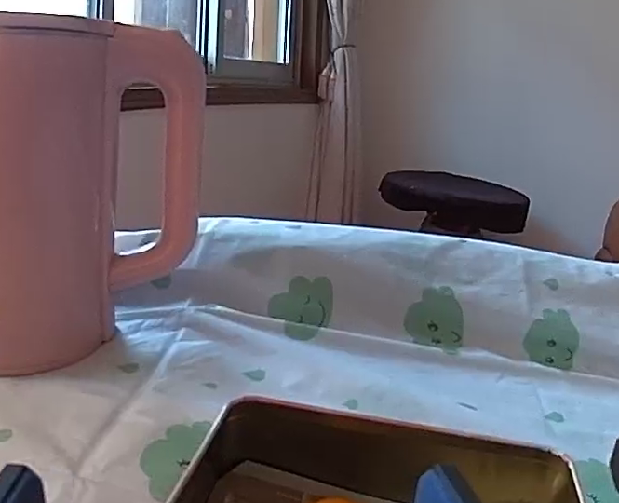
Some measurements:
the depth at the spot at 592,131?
2268 mm.
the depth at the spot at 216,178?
1830 mm.
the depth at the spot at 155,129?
1502 mm.
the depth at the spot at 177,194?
352 mm.
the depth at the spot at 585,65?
2211 mm.
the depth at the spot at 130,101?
1376 mm.
